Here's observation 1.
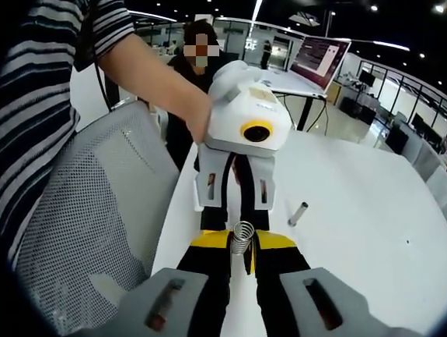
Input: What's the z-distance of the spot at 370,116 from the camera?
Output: 10.1 ft.
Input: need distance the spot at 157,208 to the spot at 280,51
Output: 17.7 ft.
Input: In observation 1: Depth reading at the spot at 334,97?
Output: 11.5 ft.
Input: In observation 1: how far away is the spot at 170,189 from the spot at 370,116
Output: 17.1 ft.
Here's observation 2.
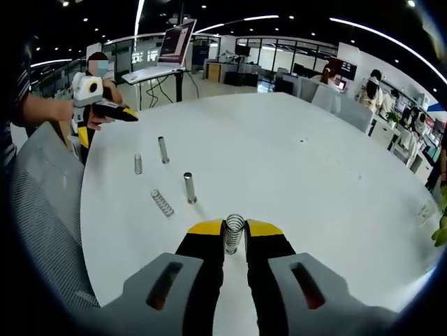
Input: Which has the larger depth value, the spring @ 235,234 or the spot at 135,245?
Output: The spot at 135,245.
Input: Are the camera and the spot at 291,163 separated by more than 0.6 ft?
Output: Yep.
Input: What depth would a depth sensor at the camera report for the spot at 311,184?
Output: 1.0 ft.
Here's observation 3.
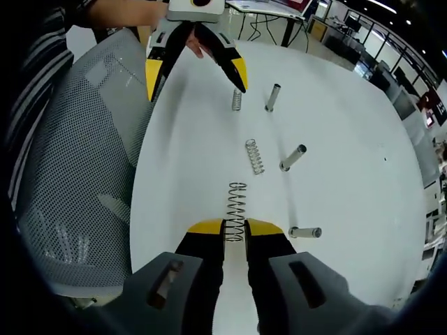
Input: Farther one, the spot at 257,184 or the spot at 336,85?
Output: The spot at 336,85.
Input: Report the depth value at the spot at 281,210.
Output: 0.6 ft.
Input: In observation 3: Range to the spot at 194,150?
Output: 0.7 ft.
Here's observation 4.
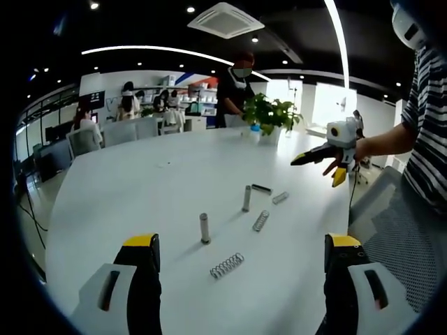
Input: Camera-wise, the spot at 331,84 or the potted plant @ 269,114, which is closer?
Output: The potted plant @ 269,114.
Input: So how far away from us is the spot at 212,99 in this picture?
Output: 14.3 ft.
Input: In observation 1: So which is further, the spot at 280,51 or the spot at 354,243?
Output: The spot at 280,51.
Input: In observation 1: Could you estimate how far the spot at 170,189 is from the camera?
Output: 1.1 ft.
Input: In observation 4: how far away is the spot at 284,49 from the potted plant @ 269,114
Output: 10.6 ft.
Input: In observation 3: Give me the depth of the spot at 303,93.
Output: 1.1 ft.
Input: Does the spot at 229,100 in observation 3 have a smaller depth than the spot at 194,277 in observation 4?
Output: Nope.
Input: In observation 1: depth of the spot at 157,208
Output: 0.9 ft.
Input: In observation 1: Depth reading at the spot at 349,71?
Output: 11.1 ft.
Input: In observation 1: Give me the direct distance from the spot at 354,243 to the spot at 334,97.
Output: 15.7 ft.
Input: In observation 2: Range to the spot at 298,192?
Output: 0.9 ft.
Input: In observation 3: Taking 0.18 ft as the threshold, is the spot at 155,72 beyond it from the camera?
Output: Yep.
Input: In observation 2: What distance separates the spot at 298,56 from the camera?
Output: 12.7 ft.
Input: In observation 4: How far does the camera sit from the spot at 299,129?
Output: 12.7 ft.
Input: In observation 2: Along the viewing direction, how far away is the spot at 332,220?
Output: 0.7 ft.
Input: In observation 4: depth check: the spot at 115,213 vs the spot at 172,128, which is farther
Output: The spot at 172,128.
